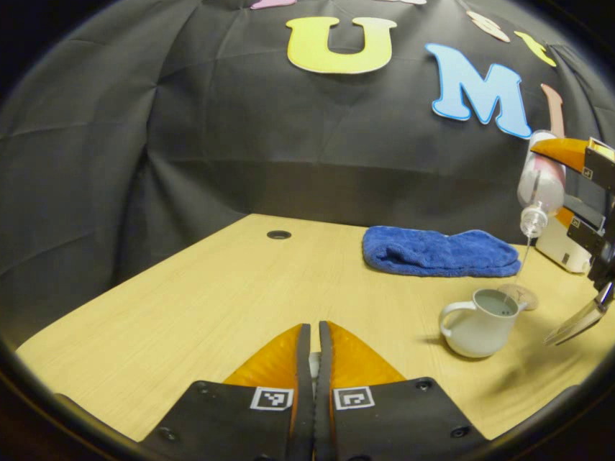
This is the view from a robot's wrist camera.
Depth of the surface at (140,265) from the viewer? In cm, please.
Around 72.1cm.
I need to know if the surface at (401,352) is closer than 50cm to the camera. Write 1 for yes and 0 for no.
1
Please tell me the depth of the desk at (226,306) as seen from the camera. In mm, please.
Around 289mm.
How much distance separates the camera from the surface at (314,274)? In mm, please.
Around 405mm.
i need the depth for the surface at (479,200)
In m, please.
Around 0.524m.
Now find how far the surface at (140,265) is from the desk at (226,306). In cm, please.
Around 69.6cm.
